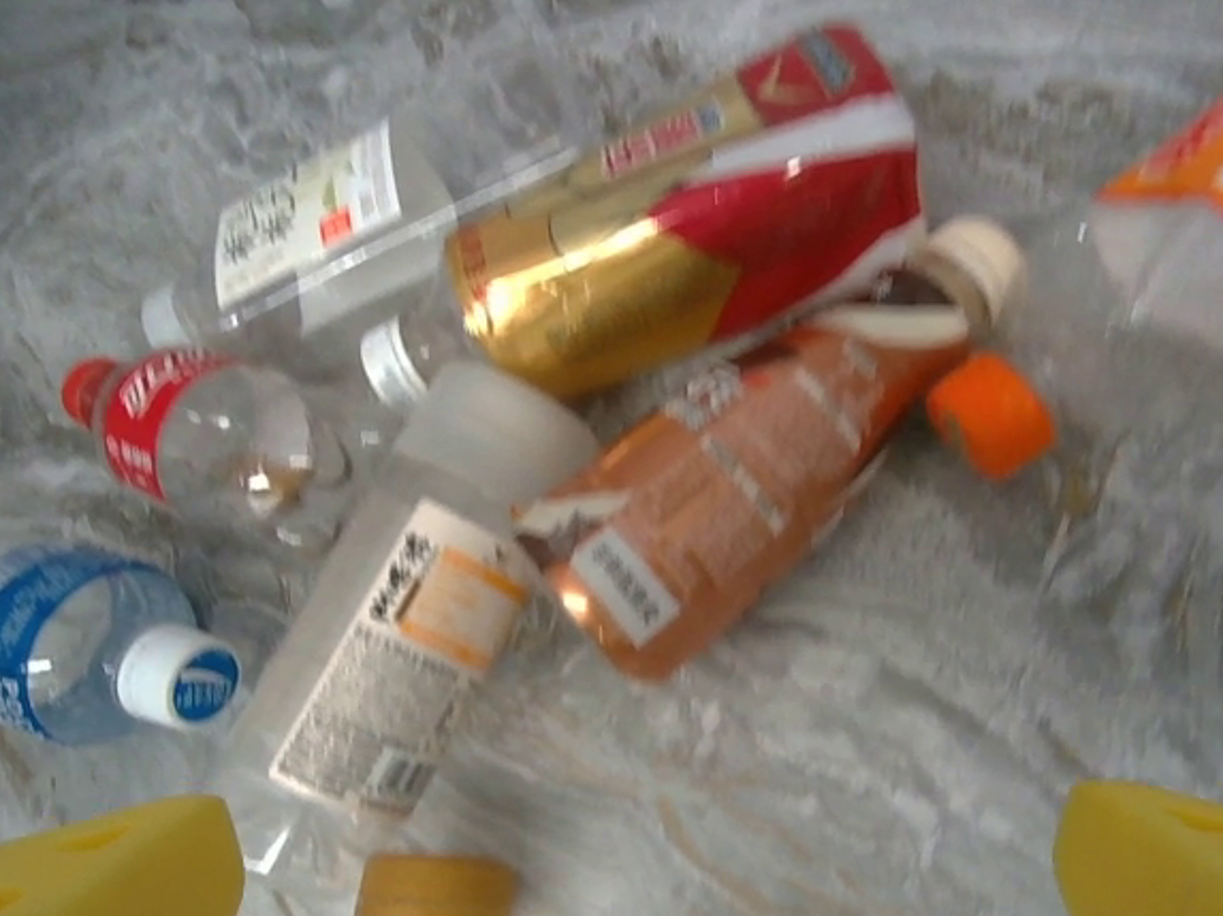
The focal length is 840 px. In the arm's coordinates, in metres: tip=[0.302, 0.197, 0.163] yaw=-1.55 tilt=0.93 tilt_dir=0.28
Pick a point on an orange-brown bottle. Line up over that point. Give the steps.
Orange-brown bottle: at (743, 500)
Going straight down, the gripper lands at: (830, 872)
Offset right in the picture ≈ -0.004 m
Offset up in the picture ≈ 0.082 m
Picture right, in the arm's axes = (cos(yaw), sin(yaw)) = (cos(-1.55), sin(-1.55)) = (0.021, -1.000)
Picture up, in the arm's axes = (-sin(yaw), cos(yaw)) = (1.000, 0.021)
Move = offset right × picture right + offset up × picture up = -0.004 × (0.021, -1.000) + 0.082 × (1.000, 0.021) = (0.082, 0.006) m
Target = tip + move = (0.302, 0.197) + (0.082, 0.006) = (0.384, 0.203) m
Length of the move = √(0.082² + 0.006²) = 0.082 m
Lined up to begin with (within 0.02 m)? 0.082 ≥ 0.02, so no
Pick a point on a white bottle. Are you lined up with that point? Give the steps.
White bottle: at (404, 641)
Going straight down, the gripper lands at: (830, 872)
Offset right in the picture ≈ -0.102 m
Offset up in the picture ≈ 0.059 m
Picture right, in the arm's axes = (cos(yaw), sin(yaw)) = (cos(-1.55), sin(-1.55)) = (0.021, -1.000)
Picture up, in the arm's axes = (-sin(yaw), cos(yaw)) = (1.000, 0.021)
Move = offset right × picture right + offset up × picture up = -0.102 × (0.021, -1.000) + 0.059 × (1.000, 0.021) = (0.057, 0.103) m
Target = tip + move = (0.302, 0.197) + (0.057, 0.103) = (0.359, 0.300) m
Length of the move = √(0.057² + 0.103²) = 0.118 m
Lined up (within 0.02 m)? 0.118 ≥ 0.02, so no
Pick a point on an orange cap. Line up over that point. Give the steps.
Orange cap: at (993, 411)
Going straight down, the gripper lands at: (830, 872)
Offset right in the picture ≈ 0.058 m
Offset up in the picture ≈ 0.104 m
Picture right, in the arm's axes = (cos(yaw), sin(yaw)) = (cos(-1.55), sin(-1.55)) = (0.021, -1.000)
Picture up, in the arm's axes = (-sin(yaw), cos(yaw)) = (1.000, 0.021)
Move = offset right × picture right + offset up × picture up = 0.058 × (0.021, -1.000) + 0.104 × (1.000, 0.021) = (0.105, -0.056) m
Target = tip + move = (0.302, 0.197) + (0.105, -0.056) = (0.407, 0.141) m
Length of the move = √(0.105² + (-0.056)²) = 0.119 m
Lined up to begin with (within 0.02 m)? 0.119 ≥ 0.02, so no
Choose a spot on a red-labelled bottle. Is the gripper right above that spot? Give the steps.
Red-labelled bottle: at (210, 425)
Going straight down, the gripper lands at: (830, 872)
Offset right in the picture ≈ -0.179 m
Offset up in the picture ≈ 0.138 m
Picture right, in the arm's axes = (cos(yaw), sin(yaw)) = (cos(-1.55), sin(-1.55)) = (0.021, -1.000)
Picture up, in the arm's axes = (-sin(yaw), cos(yaw)) = (1.000, 0.021)
Move = offset right × picture right + offset up × picture up = -0.179 × (0.021, -1.000) + 0.138 × (1.000, 0.021) = (0.134, 0.182) m
Target = tip + move = (0.302, 0.197) + (0.134, 0.182) = (0.436, 0.379) m
Length of the move = √(0.134² + 0.182²) = 0.226 m
Lined up (within 0.02 m)? 0.226 ≥ 0.02, so no
